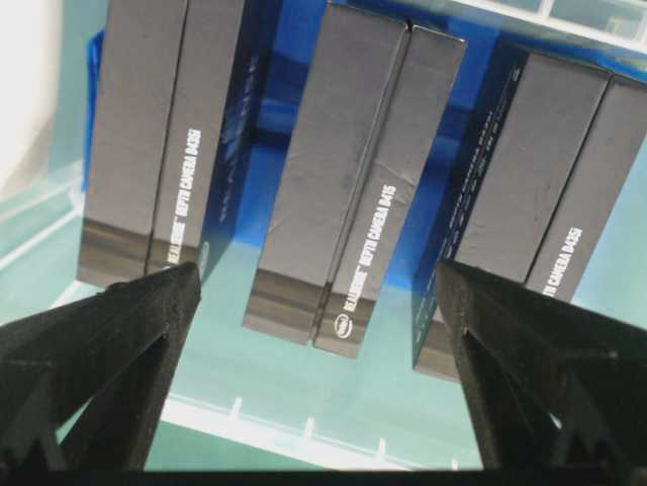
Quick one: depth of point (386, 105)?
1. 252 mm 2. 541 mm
1

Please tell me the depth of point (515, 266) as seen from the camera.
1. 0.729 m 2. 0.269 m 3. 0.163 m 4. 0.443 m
2

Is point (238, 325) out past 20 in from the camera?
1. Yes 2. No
2

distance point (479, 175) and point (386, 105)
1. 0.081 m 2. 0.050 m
2

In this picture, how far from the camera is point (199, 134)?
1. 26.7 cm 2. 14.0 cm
1

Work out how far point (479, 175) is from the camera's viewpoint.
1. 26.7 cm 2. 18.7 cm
1

